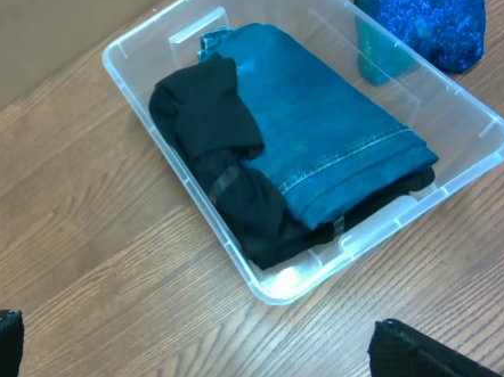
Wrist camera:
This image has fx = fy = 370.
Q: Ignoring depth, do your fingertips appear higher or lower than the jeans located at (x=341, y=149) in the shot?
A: lower
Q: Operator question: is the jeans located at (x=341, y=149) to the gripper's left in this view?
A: no
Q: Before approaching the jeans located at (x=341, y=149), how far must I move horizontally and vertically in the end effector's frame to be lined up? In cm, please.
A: right by 15.0; down by 5.1
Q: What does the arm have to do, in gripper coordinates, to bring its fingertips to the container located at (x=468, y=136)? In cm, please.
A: right by 26.7; down by 3.0; forward by 28.7
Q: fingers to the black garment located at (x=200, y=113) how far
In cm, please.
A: 34.6
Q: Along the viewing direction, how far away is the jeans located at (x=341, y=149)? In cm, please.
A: 39.1
